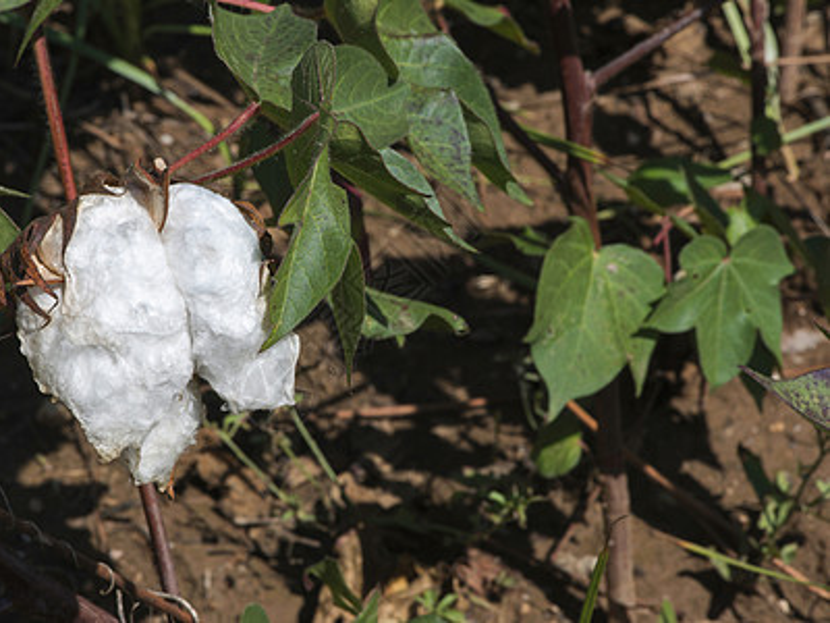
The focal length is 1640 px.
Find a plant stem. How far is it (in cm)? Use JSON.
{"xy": [54, 117], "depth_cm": 40.5}
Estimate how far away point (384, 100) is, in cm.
38.3
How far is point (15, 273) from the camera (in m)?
0.341
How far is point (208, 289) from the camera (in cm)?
34.0
